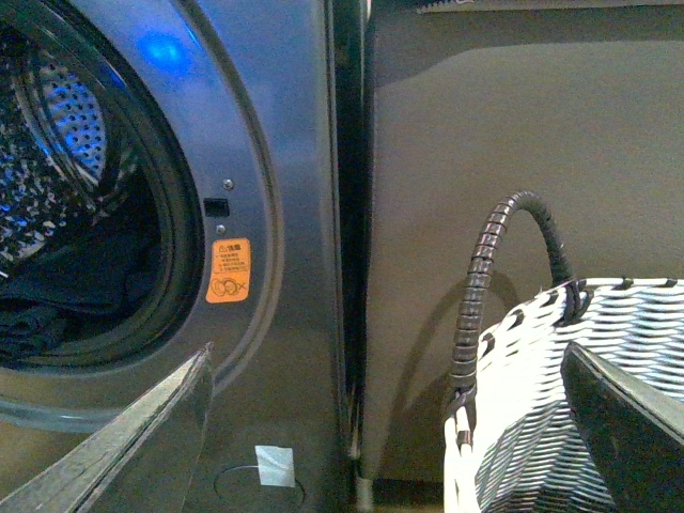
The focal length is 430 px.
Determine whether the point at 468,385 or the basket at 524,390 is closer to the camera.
The point at 468,385.
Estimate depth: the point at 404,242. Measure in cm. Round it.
35 cm.
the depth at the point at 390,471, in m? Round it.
0.50 m.
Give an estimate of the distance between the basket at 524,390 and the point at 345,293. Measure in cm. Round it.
16 cm.
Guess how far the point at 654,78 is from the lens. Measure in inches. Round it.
11 in.
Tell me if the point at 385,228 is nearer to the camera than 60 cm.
Yes.
